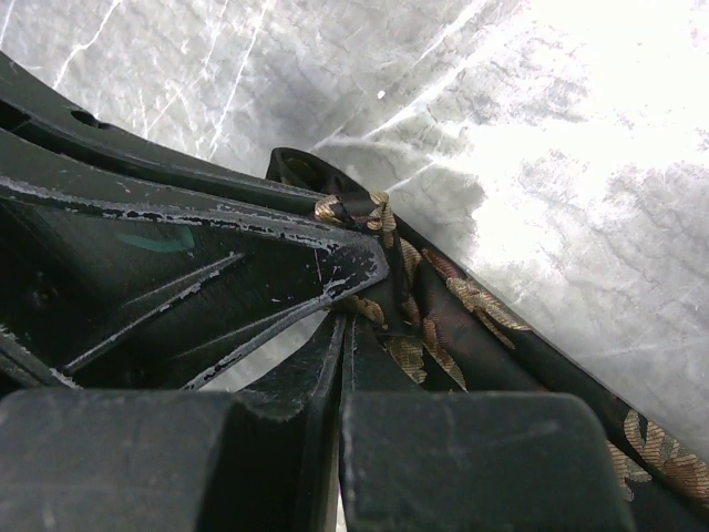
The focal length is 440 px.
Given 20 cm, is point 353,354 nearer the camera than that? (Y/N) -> Y.
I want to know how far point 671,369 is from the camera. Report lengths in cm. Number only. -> 10.8
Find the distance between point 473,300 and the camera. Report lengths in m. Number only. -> 0.130
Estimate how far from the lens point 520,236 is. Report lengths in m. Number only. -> 0.125
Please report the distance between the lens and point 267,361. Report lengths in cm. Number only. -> 20.2
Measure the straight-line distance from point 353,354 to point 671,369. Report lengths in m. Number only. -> 0.080
